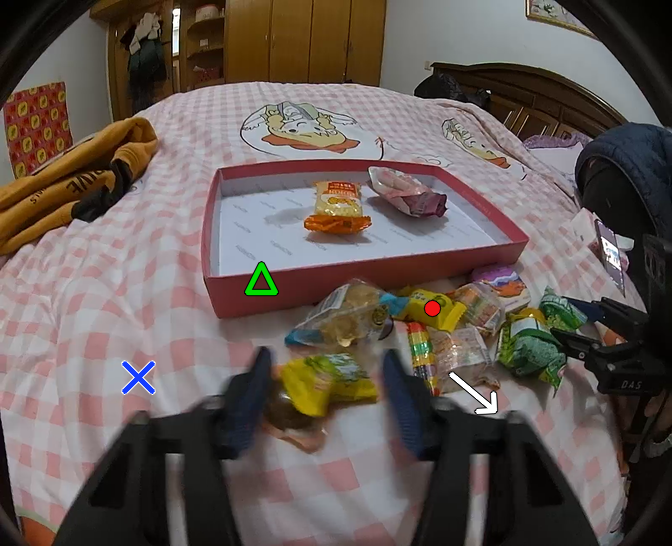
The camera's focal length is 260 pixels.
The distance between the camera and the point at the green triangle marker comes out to 12.7 centimetres.
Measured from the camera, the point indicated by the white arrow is 11.4 centimetres away.
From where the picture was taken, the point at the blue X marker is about 10.4 centimetres away.
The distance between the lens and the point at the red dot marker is 14.2 centimetres.
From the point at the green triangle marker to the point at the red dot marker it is 9.8 centimetres.
